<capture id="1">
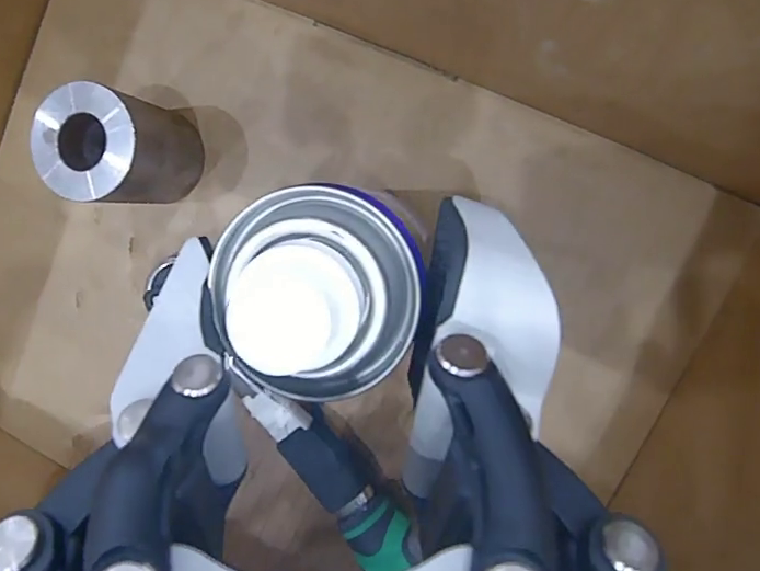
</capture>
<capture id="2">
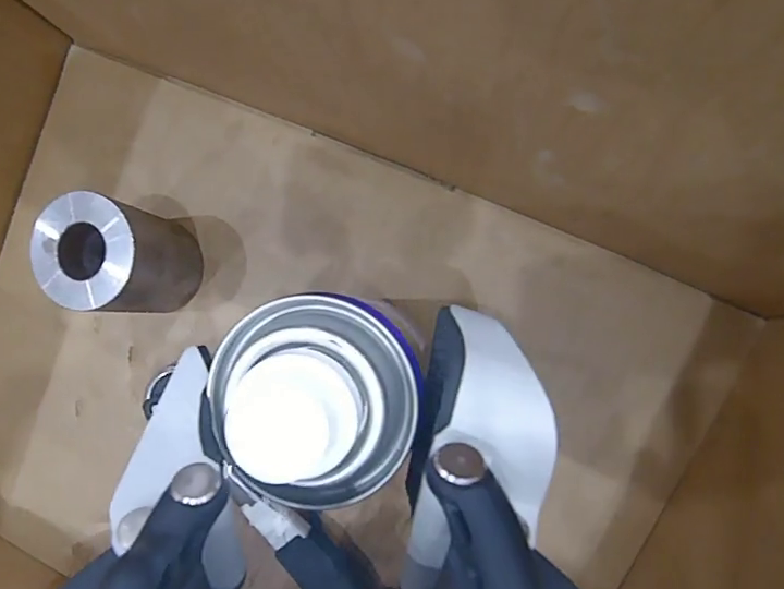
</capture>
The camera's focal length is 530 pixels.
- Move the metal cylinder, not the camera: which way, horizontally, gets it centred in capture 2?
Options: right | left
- right
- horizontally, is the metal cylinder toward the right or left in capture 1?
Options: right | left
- left
